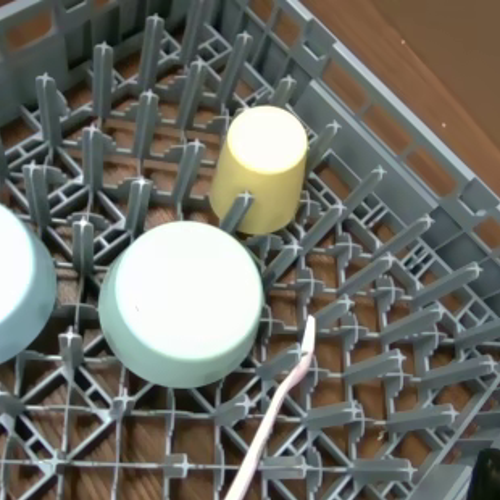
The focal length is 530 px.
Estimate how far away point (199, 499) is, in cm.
39.0
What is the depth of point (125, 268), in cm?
34.2
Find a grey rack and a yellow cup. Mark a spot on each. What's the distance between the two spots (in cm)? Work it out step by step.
Grey rack: at (462, 325), depth ≈ 47.5 cm
Yellow cup: at (263, 160), depth ≈ 37.0 cm
Offset in the image plane ≈ 22.5 cm
Depth offset = 47.5 - 37.0 = 10.5 cm
Distance = √(offset in the image plane² + depth offset²) = √(22.5² + 10.5²) = 24.8 cm
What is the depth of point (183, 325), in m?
0.337
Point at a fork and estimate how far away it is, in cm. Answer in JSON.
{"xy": [268, 423], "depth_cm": 38.0}
